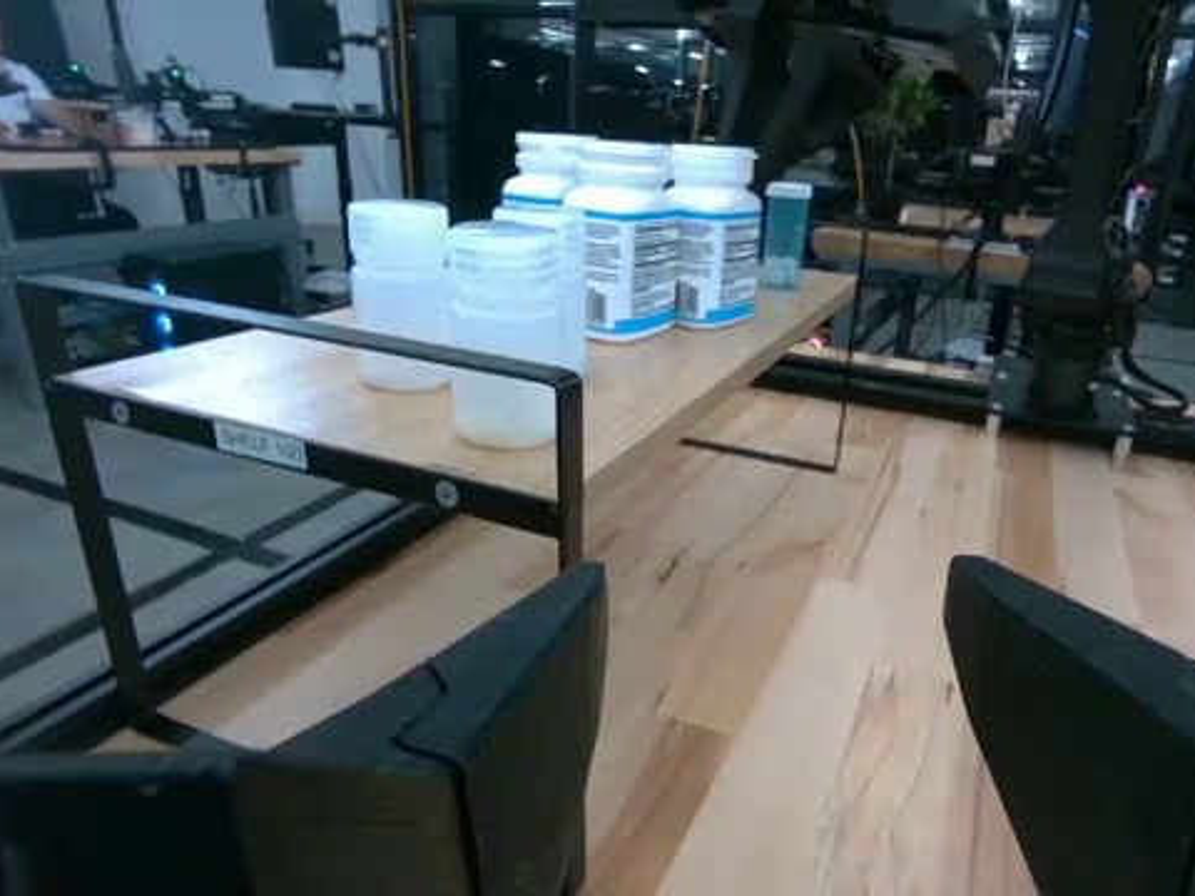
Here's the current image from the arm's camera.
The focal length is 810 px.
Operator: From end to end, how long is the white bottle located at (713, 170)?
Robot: 0.082 m
